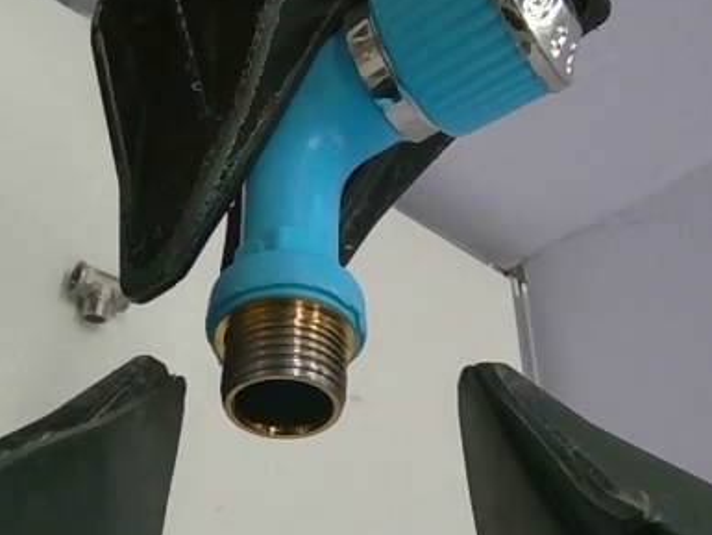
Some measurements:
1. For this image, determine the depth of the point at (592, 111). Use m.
0.880 m
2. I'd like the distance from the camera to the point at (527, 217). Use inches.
40.3 in
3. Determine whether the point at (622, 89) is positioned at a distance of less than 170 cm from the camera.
Yep
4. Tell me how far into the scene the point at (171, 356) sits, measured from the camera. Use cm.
61.3 cm
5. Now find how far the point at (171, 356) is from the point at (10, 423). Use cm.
13.9 cm
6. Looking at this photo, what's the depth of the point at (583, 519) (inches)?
3.2 in
